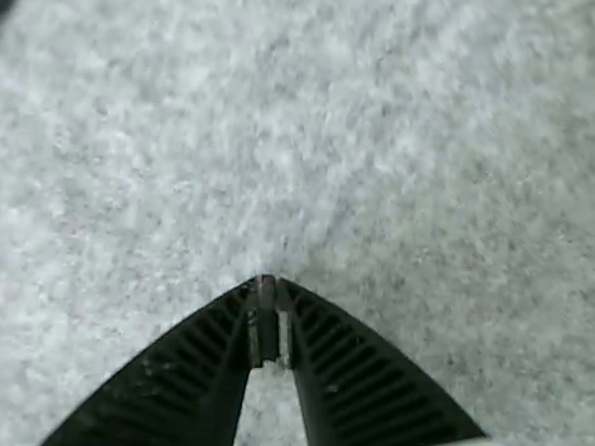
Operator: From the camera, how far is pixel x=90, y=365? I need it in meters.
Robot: Looks like 0.129 meters.
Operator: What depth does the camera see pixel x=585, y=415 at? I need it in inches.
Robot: About 5.1 inches from the camera.
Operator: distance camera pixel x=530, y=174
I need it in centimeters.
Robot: 11.8 centimeters from the camera.
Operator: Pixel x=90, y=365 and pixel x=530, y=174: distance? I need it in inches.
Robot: 4.1 inches
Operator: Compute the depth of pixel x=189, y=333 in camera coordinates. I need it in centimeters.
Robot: Approximately 10.6 centimeters.
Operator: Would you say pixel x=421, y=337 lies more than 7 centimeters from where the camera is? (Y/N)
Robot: Y
